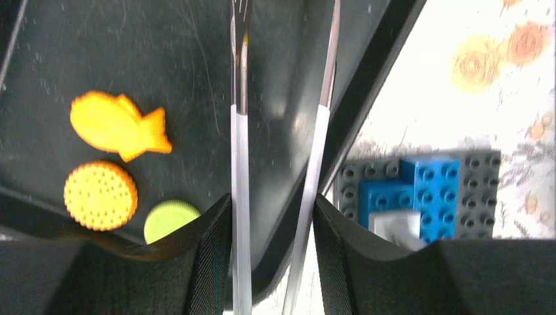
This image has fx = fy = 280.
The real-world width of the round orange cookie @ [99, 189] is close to 1.9 in.
